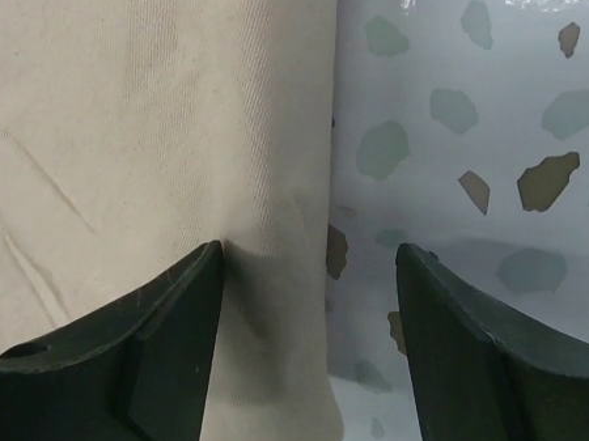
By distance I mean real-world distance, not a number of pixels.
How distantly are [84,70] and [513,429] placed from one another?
15.0cm

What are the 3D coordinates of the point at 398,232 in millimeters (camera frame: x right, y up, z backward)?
(34, -4, -169)

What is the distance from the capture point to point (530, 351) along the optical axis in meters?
0.072

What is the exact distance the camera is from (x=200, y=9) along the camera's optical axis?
130 mm

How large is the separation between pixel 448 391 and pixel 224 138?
0.267 ft

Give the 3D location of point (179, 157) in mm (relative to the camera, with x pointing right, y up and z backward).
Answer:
(-34, 19, -152)

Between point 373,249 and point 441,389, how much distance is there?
0.078m

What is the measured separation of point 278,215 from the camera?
0.138 metres

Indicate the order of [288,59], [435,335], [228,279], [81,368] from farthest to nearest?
1. [228,279]
2. [288,59]
3. [435,335]
4. [81,368]

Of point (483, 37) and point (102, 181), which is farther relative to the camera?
point (102, 181)

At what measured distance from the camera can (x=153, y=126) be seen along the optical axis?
0.154 metres

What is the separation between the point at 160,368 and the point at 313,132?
0.077 metres

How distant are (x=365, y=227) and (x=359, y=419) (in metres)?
0.077

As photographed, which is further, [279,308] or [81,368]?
[279,308]

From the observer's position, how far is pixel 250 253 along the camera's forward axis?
14.2 centimetres

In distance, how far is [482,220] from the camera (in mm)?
154

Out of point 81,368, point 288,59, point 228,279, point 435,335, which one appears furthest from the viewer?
point 228,279

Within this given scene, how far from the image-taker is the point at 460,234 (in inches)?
6.24

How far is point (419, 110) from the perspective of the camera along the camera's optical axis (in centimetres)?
15.4

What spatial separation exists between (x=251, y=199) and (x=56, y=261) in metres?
0.095

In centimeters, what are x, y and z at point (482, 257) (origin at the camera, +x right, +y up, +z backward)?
(5.8, -1.1, -15.7)

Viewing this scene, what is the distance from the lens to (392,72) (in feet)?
0.508

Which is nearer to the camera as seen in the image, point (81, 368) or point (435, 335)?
point (81, 368)
